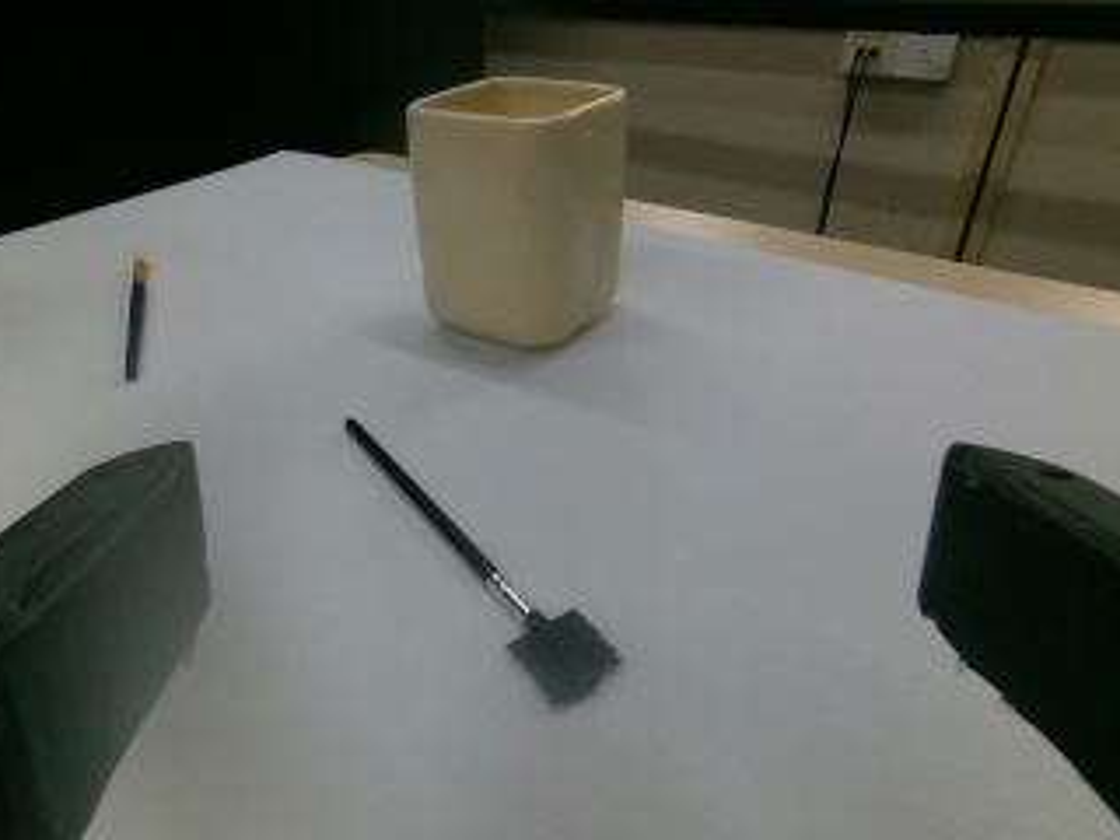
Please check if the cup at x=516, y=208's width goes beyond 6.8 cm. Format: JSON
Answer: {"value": true}
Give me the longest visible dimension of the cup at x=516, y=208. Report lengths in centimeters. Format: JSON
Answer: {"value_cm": 13.7}
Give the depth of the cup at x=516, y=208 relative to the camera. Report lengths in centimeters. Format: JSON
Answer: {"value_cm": 32.5}
